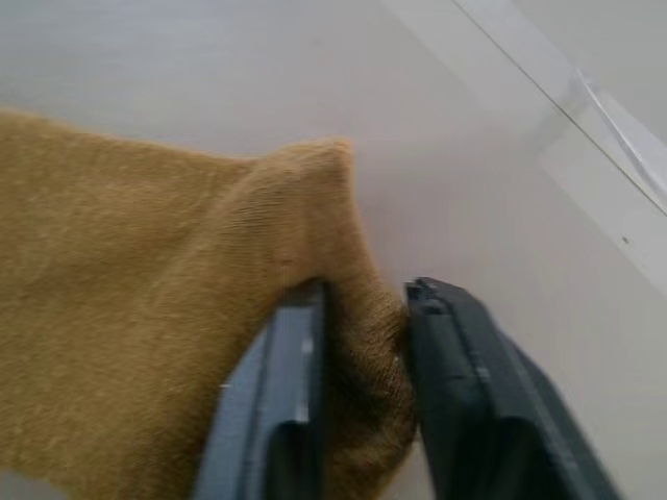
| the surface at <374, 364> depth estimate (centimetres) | 8 |
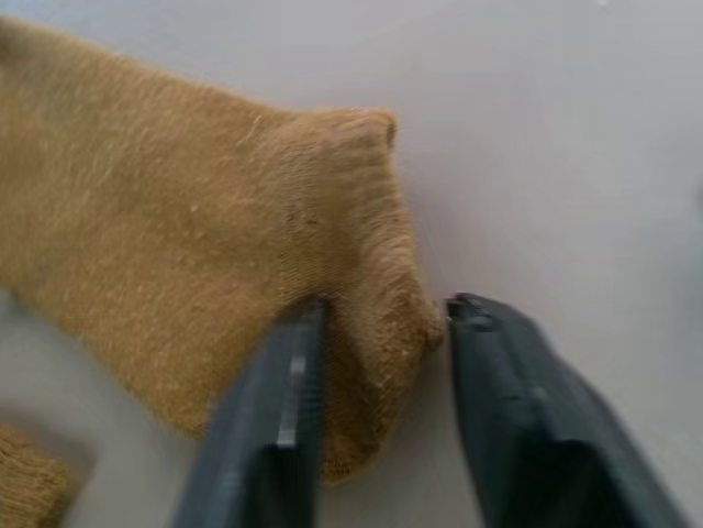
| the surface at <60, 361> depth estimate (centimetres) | 11 |
